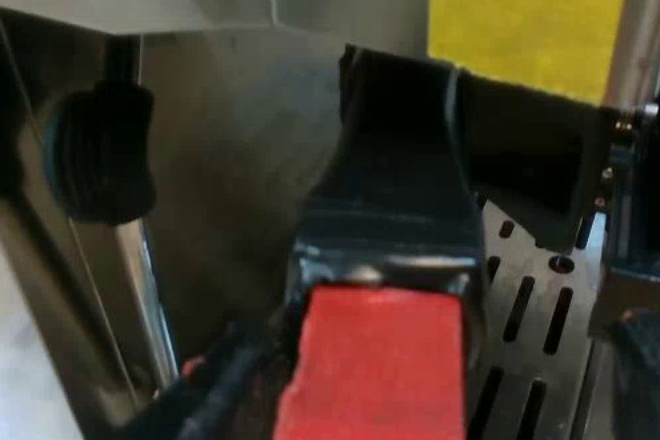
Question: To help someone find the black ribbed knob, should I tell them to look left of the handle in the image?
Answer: yes

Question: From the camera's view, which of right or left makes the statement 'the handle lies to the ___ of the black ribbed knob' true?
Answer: right

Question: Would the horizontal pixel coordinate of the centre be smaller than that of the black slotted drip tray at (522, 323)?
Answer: yes

